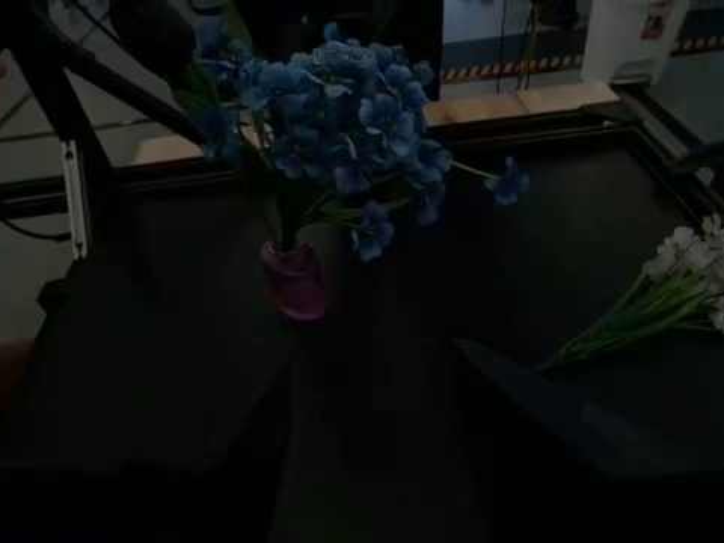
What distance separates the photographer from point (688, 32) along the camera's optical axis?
2932mm

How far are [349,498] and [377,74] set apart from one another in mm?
299

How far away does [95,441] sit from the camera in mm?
412

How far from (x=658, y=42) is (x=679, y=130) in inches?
19.07

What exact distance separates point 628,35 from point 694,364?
242.9 cm

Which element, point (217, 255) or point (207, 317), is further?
point (217, 255)

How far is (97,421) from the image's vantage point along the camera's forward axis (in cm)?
42.9

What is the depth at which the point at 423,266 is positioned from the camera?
21.42 inches

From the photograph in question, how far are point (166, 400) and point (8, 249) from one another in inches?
79.48

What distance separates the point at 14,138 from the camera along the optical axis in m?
2.77

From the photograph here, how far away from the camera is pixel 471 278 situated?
1.729 ft

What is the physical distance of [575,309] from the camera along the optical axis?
1.589 ft

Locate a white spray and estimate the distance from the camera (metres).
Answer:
[687, 294], 0.456 metres

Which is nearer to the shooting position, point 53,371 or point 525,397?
point 525,397

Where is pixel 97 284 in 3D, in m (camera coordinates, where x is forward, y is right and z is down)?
(0.560, -0.316, 0.015)

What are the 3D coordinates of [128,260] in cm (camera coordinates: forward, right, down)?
(58.8, -29.0, -1.4)

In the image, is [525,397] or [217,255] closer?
[525,397]

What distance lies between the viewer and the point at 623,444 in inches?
2.58
